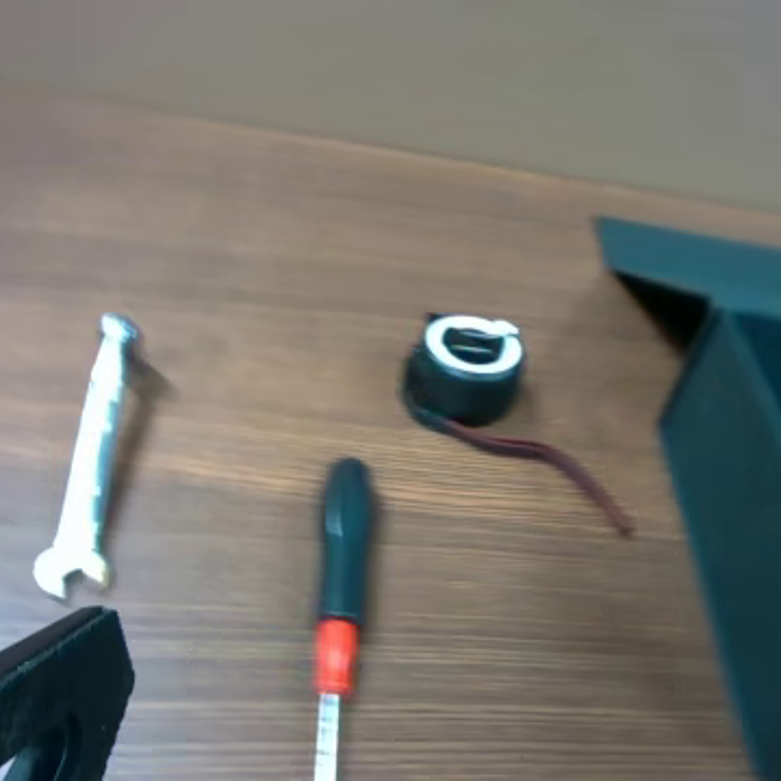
### How much farther forward along the approach axis is the wrench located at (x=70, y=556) than the fingertips (centimeters)?
Still 13.0 centimetres.

### left or right of the gripper, the wrench?
Left, judging by the image.

